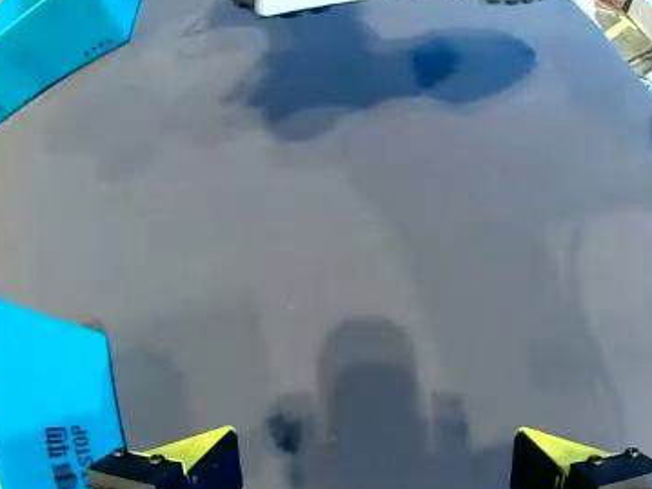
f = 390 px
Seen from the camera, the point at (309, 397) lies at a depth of 255 millimeters.
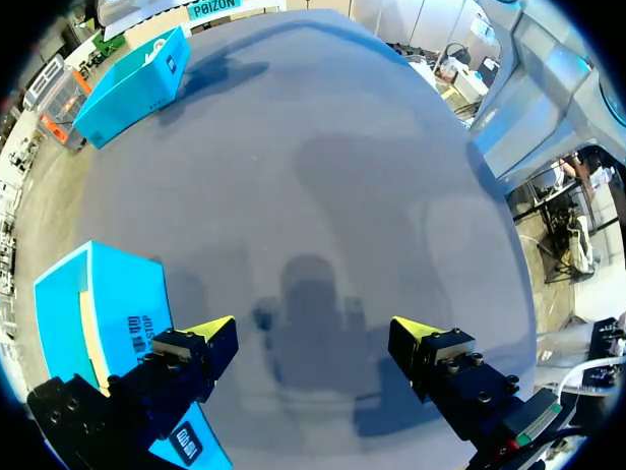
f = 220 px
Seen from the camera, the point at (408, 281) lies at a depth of 268 millimeters.
